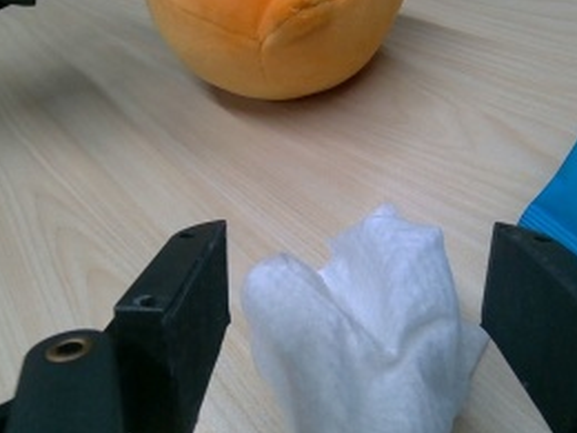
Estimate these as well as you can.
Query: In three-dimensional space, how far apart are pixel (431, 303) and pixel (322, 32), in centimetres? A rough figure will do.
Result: Taking depth into account, pixel (431, 303) and pixel (322, 32) are 15 cm apart.
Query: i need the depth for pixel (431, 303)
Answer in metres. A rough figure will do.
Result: Relative to the camera, pixel (431, 303) sits at a depth of 0.12 m.
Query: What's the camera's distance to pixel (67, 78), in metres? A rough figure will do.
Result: In camera coordinates, pixel (67, 78) has a depth of 0.37 m.
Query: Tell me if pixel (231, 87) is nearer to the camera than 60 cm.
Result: yes
